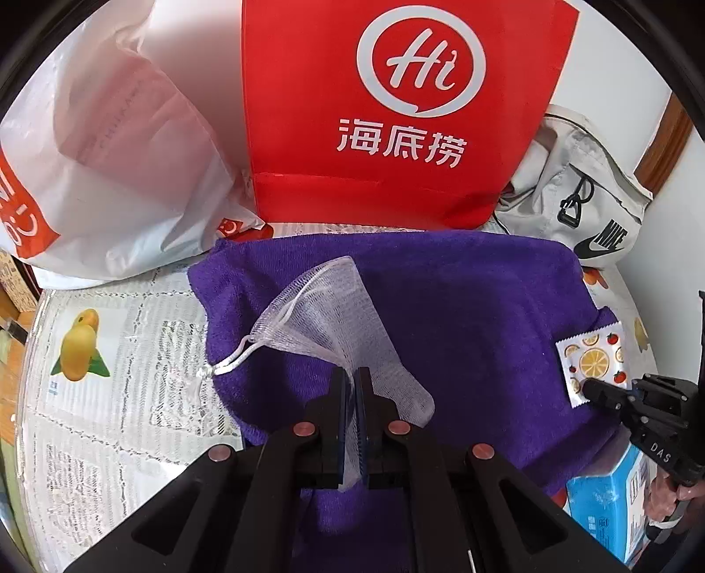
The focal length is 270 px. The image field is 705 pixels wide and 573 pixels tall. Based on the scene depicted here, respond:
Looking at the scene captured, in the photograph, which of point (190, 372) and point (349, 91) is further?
point (190, 372)

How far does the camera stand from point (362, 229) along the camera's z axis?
0.24 metres

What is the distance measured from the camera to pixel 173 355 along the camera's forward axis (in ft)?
0.52

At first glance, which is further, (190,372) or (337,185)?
(337,185)

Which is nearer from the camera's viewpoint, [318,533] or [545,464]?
[318,533]

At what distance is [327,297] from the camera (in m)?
0.13

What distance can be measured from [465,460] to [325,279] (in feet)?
0.32

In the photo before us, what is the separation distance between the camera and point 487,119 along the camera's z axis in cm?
14.4

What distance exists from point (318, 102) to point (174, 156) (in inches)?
3.96

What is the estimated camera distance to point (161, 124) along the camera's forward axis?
0.352 ft

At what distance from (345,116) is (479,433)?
0.23 metres

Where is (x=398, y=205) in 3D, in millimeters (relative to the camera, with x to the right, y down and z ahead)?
(44, -86, 218)

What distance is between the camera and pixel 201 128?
14.2cm

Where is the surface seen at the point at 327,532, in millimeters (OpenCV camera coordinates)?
(-12, 129, 115)

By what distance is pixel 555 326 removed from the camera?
21.2 centimetres

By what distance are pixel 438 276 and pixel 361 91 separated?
0.15m

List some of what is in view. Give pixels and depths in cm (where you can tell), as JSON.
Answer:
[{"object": "sachet", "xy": [593, 362]}, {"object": "purple towel", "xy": [463, 317], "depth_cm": 20.3}, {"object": "white mesh drawstring pouch", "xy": [325, 308]}, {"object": "red paper bag", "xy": [397, 110], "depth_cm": 14.4}, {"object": "blue box", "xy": [612, 507]}, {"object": "white plastic bag", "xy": [110, 154]}]

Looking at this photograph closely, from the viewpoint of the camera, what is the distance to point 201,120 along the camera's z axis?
0.14 m
